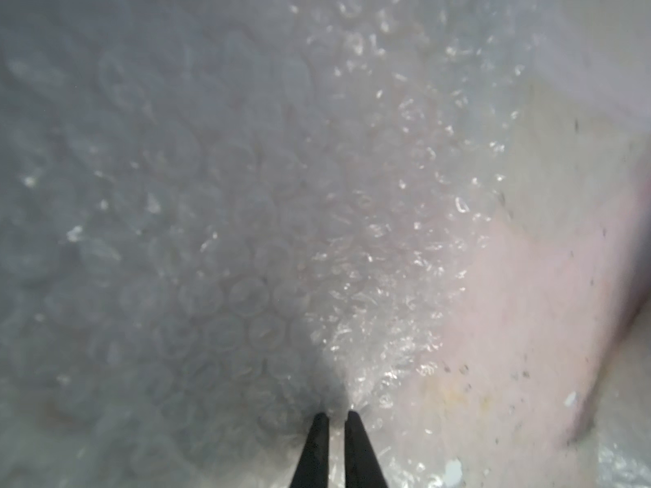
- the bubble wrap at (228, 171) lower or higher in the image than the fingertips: higher
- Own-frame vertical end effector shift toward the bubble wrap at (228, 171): up
